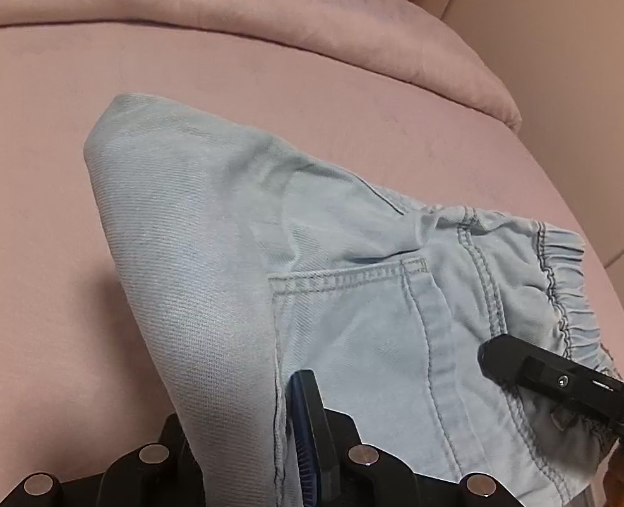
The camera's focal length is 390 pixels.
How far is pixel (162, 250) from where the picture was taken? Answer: approximately 10.0 cm
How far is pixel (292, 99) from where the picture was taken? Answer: approximately 44.6 cm
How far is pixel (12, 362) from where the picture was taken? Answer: approximately 15.1 cm
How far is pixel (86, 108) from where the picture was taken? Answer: approximately 29.3 cm
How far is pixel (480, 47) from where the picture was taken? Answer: approximately 127.1 cm
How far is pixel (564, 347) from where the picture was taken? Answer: approximately 21.9 cm
